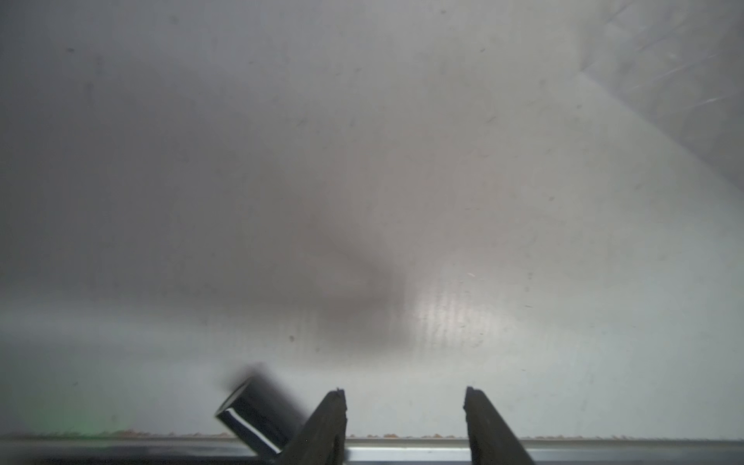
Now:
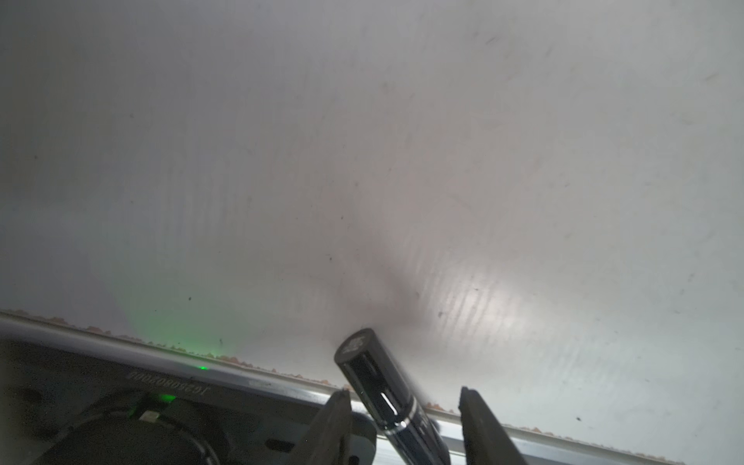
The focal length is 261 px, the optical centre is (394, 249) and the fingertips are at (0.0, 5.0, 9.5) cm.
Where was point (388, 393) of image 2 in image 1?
[274, 432]
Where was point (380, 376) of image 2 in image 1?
[261, 418]
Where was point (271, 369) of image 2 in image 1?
[169, 433]
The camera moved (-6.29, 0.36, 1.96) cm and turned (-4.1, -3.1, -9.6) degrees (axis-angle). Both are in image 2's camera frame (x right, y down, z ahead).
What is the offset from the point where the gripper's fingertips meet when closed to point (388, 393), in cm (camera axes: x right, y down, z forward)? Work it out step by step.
In image 1: (274, 432)
Lens distortion: small
Without the rotation = (274, 432) rotated by (4.1, 3.1, 9.6) degrees = (270, 382)
Shift in x = 270 - 388 = -118 px
Pixels from centre = 270 - 394 = -124 px
Depth = (focal length * move right - pixels from centre * move ahead) / shift = (261 * (-6.29) - (-124) * 1.96) / (-118) = (-1641.69 - (-243.04)) / (-118) = -1398.65 / (-118) = 11.9 cm
Right of the camera ~ -0.3 cm
Down from the camera ~ 6.2 cm
From the fingertips = (right, down, depth) - fingertips = (-0.3, 6.2, 11.9) - (0.0, 5.0, 9.5) = (-0.3, 1.2, 2.4) cm
Between the fingers? no
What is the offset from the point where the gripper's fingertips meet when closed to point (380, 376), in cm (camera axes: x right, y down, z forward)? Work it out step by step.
In image 1: (261, 418)
Lens distortion: small
Without the rotation = (261, 418) rotated by (4.1, 3.1, 9.6) degrees = (260, 367)
Shift in x = 260 - 380 = -120 px
Pixels from centre = 260 - 394 = -134 px
Depth = (focal length * move right - pixels from centre * move ahead) / shift = (261 * (-6.29) - (-134) * 1.96) / (-120) = (-1641.69 - (-262.64)) / (-120) = -1379.05 / (-120) = 11.5 cm
Right of the camera ~ -0.6 cm
Down from the camera ~ 5.2 cm
From the fingertips = (right, down, depth) - fingertips = (-0.6, 5.2, 11.5) - (0.0, 5.0, 9.5) = (-0.6, 0.2, 2.0) cm
Between the fingers? no
